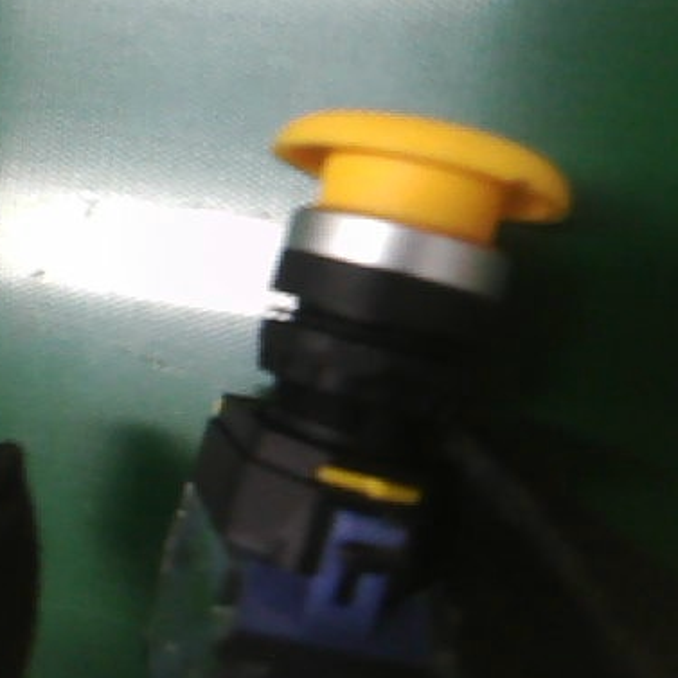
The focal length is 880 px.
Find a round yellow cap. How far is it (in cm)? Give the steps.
Location: (430, 173)
Opposite edges: (277, 139), (569, 207)
Span in pixels = sqrt((569 - 277)^2 + (207 - 139)^2) = 300 px
True span ≈ 3.6 cm
Depth = focal length * true span / span in pixels = 880 * 3.6 / 300 = 10.6 cm
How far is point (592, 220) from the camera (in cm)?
13.0
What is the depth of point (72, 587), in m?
0.146
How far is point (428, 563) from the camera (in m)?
0.102
